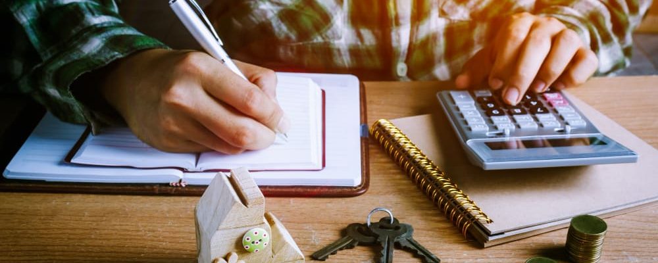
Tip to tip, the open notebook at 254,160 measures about 7.4 inches.
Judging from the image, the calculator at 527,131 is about 5.8 inches long.
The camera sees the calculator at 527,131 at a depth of 25.9 inches.
